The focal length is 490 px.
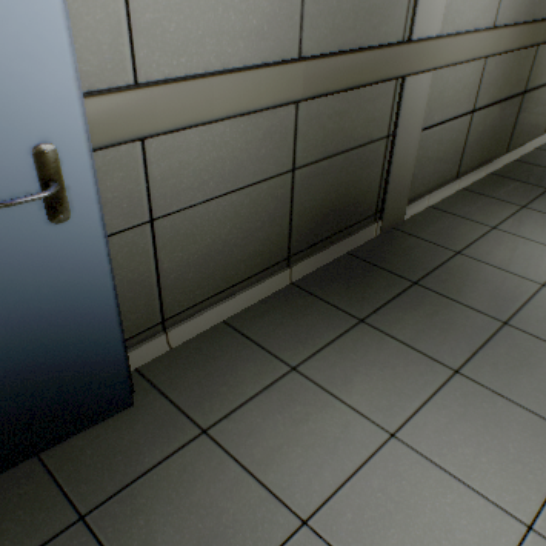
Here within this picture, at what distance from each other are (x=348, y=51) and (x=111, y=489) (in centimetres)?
206

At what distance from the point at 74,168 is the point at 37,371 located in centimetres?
67

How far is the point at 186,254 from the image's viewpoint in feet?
6.89

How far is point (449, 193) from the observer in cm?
385

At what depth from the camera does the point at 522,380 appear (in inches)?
84.0

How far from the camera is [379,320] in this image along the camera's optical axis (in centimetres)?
246

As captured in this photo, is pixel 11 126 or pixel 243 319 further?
pixel 243 319

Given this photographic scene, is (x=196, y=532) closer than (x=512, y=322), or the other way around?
(x=196, y=532)

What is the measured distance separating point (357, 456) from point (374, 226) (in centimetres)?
173

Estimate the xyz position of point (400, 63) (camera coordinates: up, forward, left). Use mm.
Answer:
(1091, 2633, -662)

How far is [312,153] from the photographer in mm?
2461

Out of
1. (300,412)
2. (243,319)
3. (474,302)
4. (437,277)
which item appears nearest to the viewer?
(300,412)

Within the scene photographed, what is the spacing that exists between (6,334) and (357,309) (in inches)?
65.0

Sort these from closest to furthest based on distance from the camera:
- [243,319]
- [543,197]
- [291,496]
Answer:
[291,496], [243,319], [543,197]

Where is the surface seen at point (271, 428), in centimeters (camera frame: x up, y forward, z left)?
(-59, 186, 1)

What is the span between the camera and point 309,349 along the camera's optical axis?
2256mm

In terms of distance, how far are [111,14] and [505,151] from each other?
3863mm

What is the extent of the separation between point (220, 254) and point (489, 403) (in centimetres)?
130

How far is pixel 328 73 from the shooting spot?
225 centimetres

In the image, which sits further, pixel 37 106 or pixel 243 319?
pixel 243 319

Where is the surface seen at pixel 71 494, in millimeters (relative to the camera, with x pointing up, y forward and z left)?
(-738, 1592, 672)

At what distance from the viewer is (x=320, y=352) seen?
7.35ft

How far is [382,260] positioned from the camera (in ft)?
9.75
